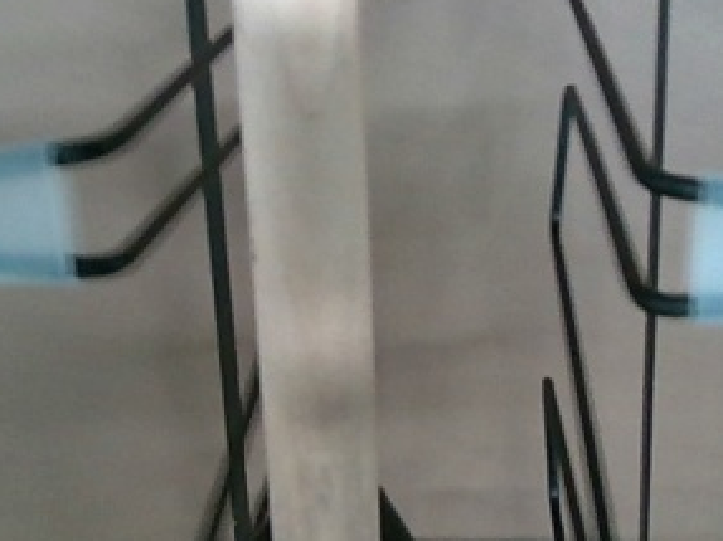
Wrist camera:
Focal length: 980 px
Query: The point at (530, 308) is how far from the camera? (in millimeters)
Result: 363 millimeters
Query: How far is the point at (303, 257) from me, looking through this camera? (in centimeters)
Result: 11 centimeters
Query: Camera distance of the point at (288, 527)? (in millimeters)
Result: 125 millimeters
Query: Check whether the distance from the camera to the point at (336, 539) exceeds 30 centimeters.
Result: nope
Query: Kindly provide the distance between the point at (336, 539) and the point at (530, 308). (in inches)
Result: 10 inches
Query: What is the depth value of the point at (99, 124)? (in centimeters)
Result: 35 centimeters
